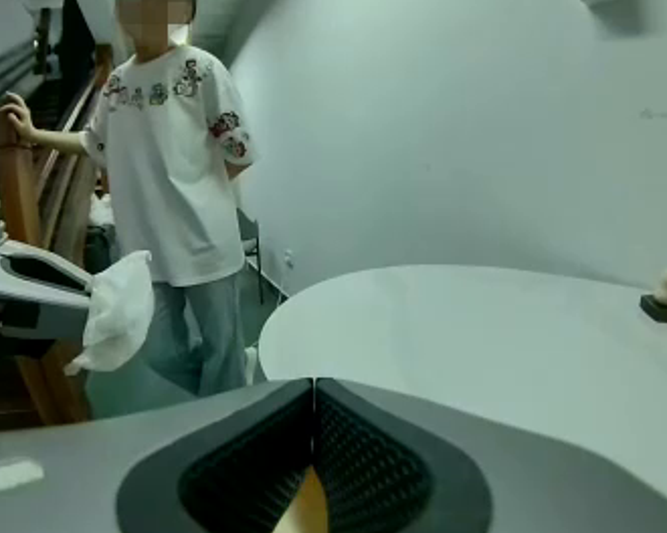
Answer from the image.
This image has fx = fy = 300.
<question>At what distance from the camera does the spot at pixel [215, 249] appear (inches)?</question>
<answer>~33.4 inches</answer>
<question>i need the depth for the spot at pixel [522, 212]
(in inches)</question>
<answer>~25.9 inches</answer>
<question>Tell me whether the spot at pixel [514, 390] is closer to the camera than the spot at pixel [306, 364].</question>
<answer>Yes</answer>
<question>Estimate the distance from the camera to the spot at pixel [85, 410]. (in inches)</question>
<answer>~39.8 inches</answer>
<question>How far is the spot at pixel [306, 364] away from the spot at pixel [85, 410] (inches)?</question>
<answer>~50.0 inches</answer>
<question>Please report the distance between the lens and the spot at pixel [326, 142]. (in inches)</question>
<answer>~53.9 inches</answer>
